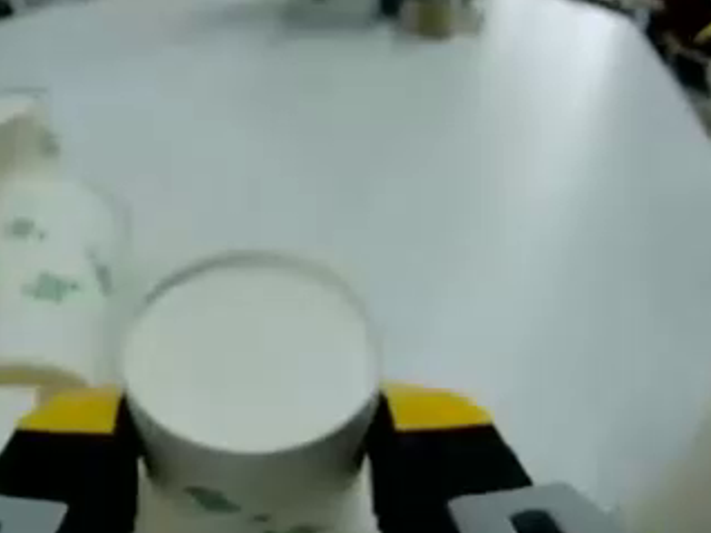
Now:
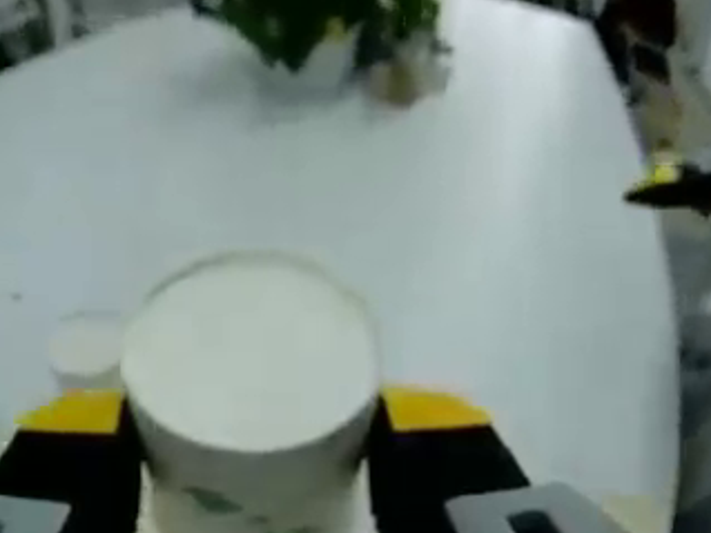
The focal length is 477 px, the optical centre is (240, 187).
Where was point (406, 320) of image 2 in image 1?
[436, 194]
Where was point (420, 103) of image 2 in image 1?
[452, 40]
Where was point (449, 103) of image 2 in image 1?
[484, 49]
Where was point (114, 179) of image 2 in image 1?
[113, 74]
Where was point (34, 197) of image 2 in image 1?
[26, 88]
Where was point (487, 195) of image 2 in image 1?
[527, 107]
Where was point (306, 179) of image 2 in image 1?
[323, 78]
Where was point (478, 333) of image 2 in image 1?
[528, 216]
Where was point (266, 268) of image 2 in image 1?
moved
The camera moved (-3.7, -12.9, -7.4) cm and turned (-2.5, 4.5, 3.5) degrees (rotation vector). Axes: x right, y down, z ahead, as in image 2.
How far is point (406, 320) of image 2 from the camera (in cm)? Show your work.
In image 1: (436, 194)
Lens distortion: too large to triangulate
Depth by eye ≈ 37.7 cm
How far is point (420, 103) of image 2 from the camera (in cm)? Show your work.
In image 1: (452, 40)
Lens distortion: too large to triangulate
Depth by eye ≈ 72.8 cm
